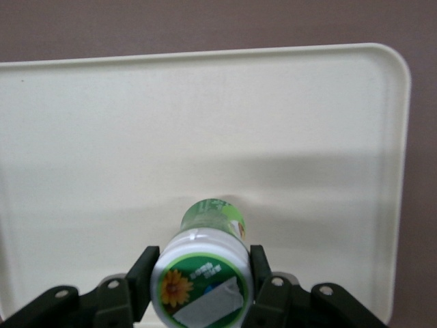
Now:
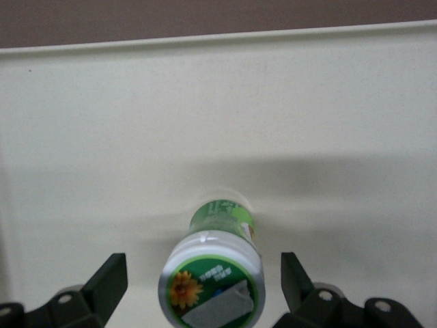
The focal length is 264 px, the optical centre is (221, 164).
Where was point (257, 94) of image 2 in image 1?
[217, 102]
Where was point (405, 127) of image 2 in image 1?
[341, 130]
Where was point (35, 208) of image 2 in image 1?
[29, 200]
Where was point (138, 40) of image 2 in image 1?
[115, 56]
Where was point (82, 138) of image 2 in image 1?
[69, 139]
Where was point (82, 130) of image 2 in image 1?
[69, 133]
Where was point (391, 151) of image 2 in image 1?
[331, 150]
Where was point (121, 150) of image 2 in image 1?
[103, 150]
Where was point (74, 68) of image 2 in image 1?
[61, 79]
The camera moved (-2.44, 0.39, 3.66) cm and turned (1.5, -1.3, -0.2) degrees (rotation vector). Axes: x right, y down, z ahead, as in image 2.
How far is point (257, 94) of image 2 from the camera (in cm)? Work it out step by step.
Match in image 1: (217, 102)
Lens distortion: small
Corrected for the turn = (217, 102) rotated by (-1.5, 1.3, 0.2) degrees = (223, 109)
Disparity in x = 223 − 257 = -34 px
Pixels from centre = 223 − 221 = 2 px
Depth = (focal length × move right − pixels from centre × move ahead) ÷ disparity = (264 × (-2.44) − 2 × 3.66) ÷ (-34) = (-644.16 − 7.32) ÷ (-34) = -651.48 ÷ (-34) = 19.2 cm
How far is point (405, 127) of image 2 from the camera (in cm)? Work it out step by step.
Match in image 1: (341, 130)
Lens distortion: small
Corrected for the turn = (341, 130) rotated by (-1.5, 1.3, 0.2) degrees = (348, 137)
Disparity in x = 348 − 405 = -57 px
Pixels from centre = 348 − 221 = 127 px
Depth = (focal length × move right − pixels from centre × move ahead) ÷ disparity = (264 × (-2.44) − 127 × 3.66) ÷ (-57) = (-644.16 − 464.82) ÷ (-57) = -1108.98 ÷ (-57) = 19.5 cm
